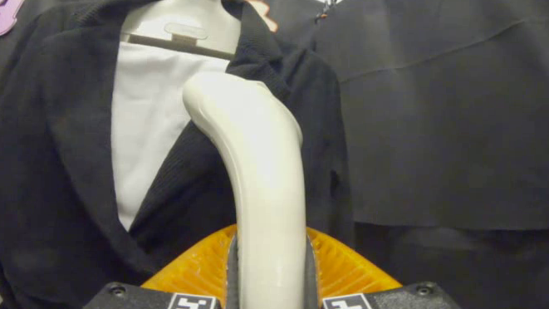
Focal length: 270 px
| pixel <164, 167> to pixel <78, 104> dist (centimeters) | 9.9 |
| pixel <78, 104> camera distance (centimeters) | 17.8 |
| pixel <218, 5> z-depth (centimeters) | 28.3 |
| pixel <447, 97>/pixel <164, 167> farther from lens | pixel <447, 97> |
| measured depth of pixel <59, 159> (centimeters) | 16.0 |
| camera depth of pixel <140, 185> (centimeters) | 20.7 |
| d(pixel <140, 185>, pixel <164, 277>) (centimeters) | 14.0 |
